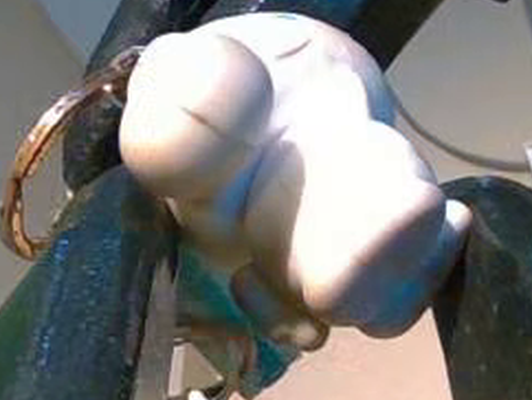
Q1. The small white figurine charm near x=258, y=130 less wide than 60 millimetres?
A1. Yes

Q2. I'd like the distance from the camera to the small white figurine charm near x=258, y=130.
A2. Roughly 85 millimetres

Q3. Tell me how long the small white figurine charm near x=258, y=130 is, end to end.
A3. Roughly 36 millimetres

